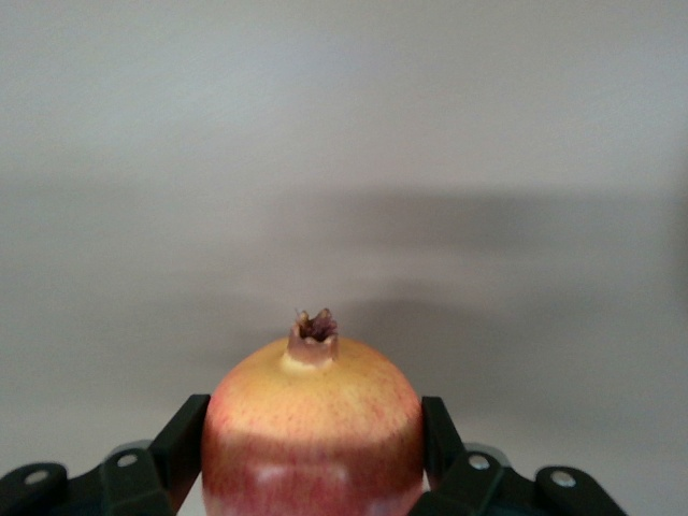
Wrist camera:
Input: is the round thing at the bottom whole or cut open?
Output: whole
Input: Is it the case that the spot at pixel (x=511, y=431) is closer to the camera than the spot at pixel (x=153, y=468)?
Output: no
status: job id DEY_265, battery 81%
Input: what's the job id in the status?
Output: DEY_265
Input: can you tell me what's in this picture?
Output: a red and yellow pomegranate sits between two black gripper fingers in front of a plain grey background.
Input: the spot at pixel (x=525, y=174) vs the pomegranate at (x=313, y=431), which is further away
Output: the spot at pixel (x=525, y=174)
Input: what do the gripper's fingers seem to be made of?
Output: they look like black plastic.
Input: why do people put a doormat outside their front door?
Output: so people can wipe dirt off their shoes before coming in.
